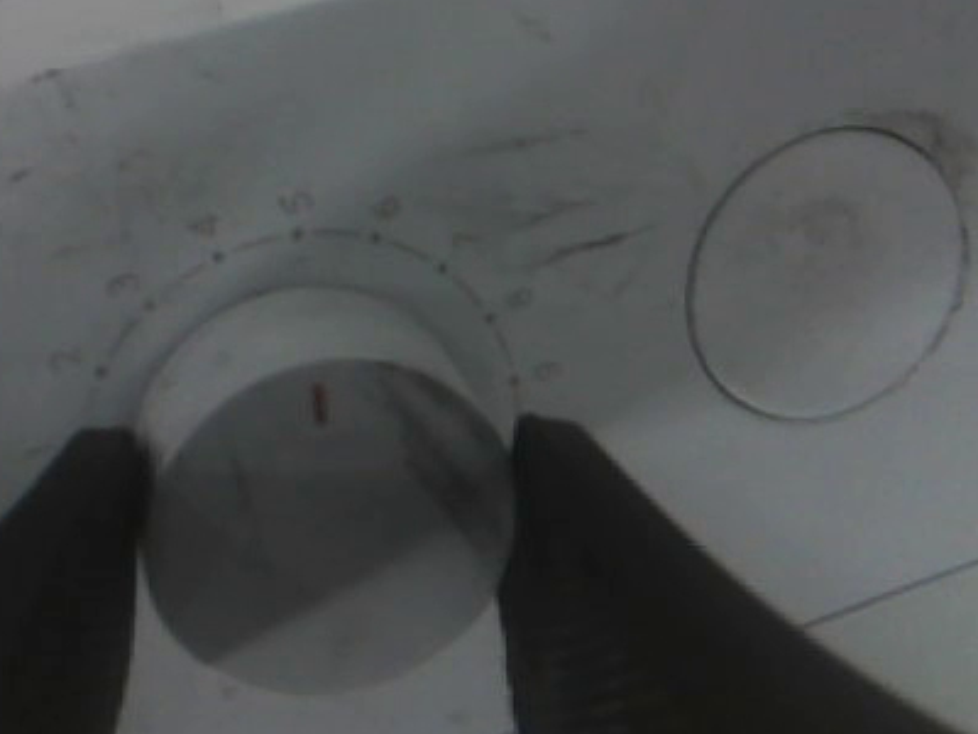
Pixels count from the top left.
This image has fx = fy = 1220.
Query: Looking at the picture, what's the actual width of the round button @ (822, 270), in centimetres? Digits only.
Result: 4
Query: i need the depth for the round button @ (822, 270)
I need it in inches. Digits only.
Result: 6
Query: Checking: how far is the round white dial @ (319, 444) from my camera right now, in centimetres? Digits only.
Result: 11
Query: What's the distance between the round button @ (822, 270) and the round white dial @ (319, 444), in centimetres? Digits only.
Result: 7
